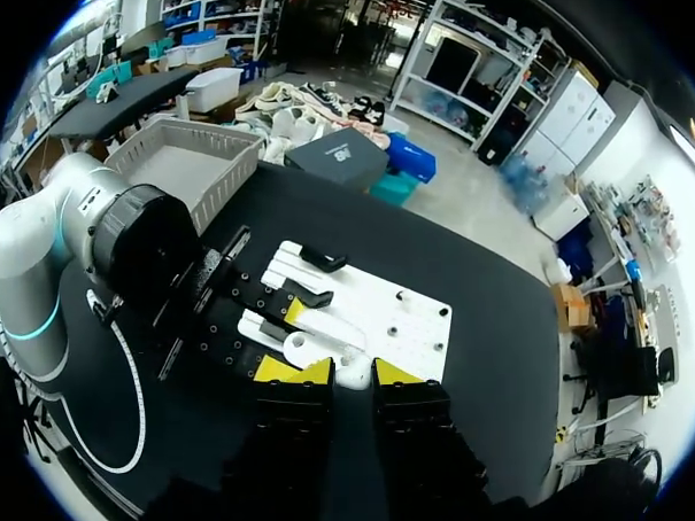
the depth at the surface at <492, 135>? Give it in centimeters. Looks like 231.6 cm.
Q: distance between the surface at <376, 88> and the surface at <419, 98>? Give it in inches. Roughly 31.9 in.
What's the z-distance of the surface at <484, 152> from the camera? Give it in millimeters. About 2472 mm.
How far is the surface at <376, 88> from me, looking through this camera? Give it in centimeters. Around 290.9 cm.
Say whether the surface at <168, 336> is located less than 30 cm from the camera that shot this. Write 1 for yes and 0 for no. 1
